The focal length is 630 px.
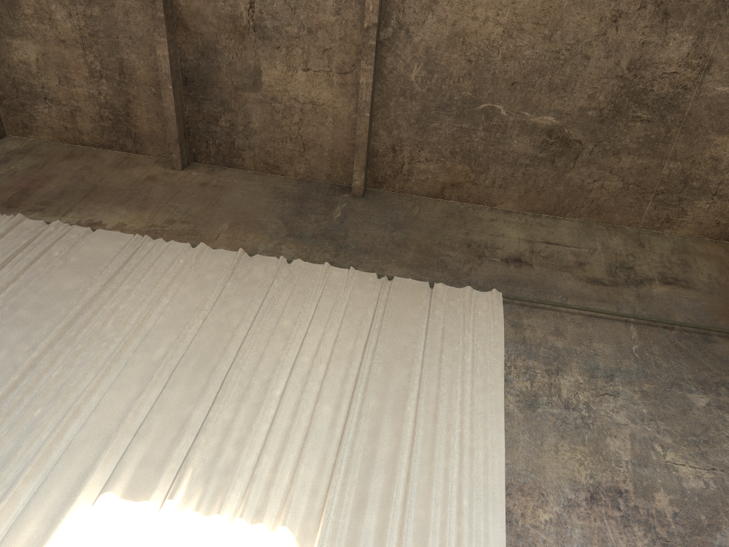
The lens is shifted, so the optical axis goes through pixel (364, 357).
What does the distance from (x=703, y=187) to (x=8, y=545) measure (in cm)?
1054

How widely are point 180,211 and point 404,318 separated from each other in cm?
427

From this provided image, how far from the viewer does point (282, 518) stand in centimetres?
547

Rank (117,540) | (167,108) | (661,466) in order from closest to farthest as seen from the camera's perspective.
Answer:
1. (117,540)
2. (661,466)
3. (167,108)

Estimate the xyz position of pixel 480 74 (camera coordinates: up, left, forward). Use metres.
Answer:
(4.29, -1.75, 9.47)

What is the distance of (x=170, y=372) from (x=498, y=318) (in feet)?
13.4

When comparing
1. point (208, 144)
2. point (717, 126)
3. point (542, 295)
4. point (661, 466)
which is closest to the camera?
point (661, 466)

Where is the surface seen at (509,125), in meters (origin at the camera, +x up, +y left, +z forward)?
(3.67, -2.29, 9.88)

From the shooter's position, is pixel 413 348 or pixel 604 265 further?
pixel 604 265

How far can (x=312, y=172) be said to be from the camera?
1090 cm

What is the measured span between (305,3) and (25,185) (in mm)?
5241

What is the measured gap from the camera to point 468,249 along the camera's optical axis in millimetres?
9624

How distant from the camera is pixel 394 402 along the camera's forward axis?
6695mm

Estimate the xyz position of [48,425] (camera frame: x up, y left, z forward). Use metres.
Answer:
(-0.66, 3.08, 6.08)

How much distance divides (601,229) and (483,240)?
2.20 metres

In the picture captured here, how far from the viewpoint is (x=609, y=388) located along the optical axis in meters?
7.41

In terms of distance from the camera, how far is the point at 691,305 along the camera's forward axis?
894 cm

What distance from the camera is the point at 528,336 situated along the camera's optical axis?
8.06m

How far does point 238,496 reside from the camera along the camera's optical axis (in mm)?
5693

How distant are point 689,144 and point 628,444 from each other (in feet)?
18.2

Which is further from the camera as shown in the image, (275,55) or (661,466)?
(275,55)

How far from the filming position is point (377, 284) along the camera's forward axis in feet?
27.9

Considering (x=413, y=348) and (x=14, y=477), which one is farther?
(x=413, y=348)
